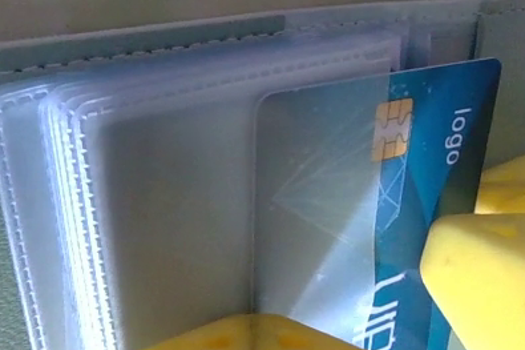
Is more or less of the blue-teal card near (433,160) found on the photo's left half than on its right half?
Less.

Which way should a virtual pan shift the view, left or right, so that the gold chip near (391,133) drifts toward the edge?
Left.

